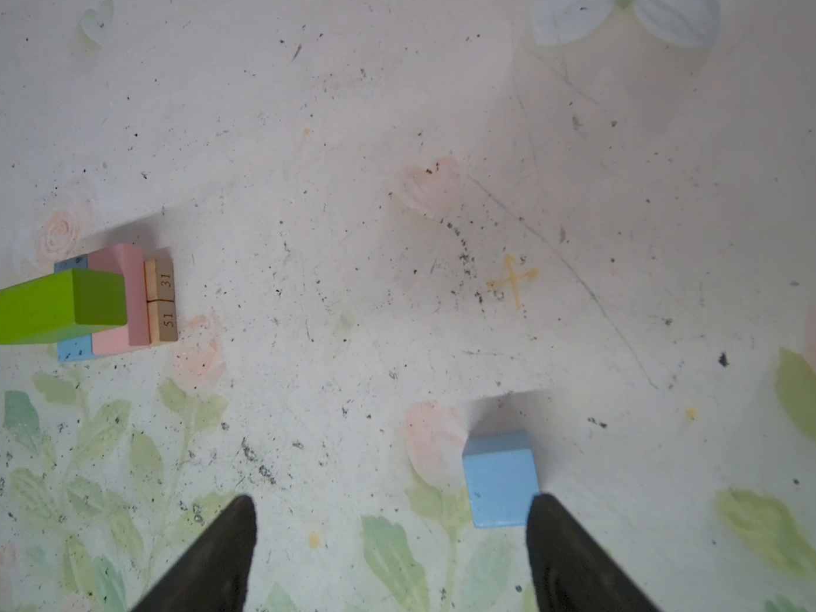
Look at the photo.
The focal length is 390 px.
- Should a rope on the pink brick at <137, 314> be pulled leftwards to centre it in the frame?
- No
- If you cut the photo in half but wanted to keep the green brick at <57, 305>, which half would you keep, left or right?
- Left
